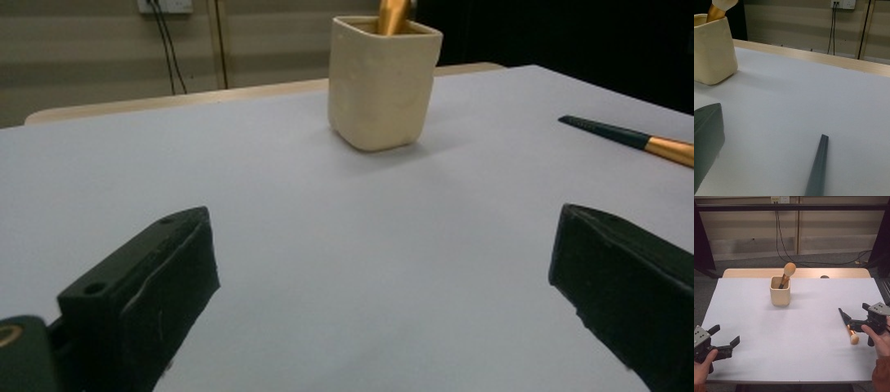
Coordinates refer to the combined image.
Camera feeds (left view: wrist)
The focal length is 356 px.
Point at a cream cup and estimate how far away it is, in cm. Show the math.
Position in the image: (380, 79)
Edge pixels: (379, 148), (386, 36)
Size in the image = sqrt((386 - 379)^2 + (148 - 36)^2) = 112 px
True size ≈ 10.0 cm
Depth = focal length * true size / size in the image = 356 * 10.0 / 112 = 31.8 cm
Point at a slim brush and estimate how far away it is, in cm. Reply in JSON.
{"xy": [635, 141], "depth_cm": 40.2}
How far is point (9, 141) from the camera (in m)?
0.317
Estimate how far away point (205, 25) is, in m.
1.301
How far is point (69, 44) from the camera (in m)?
1.112
